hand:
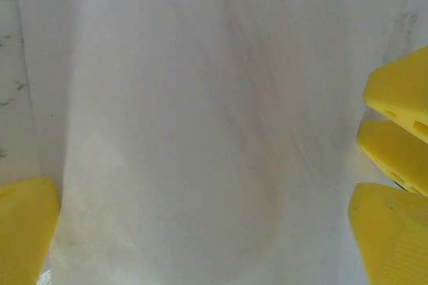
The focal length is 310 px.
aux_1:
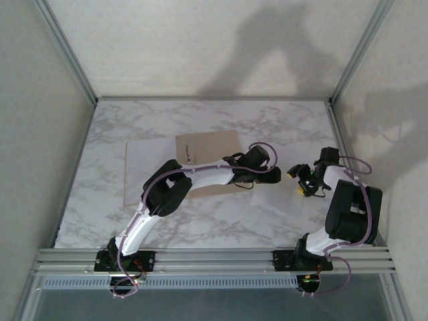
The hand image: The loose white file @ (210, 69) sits 2 in from the gripper's fingertips.
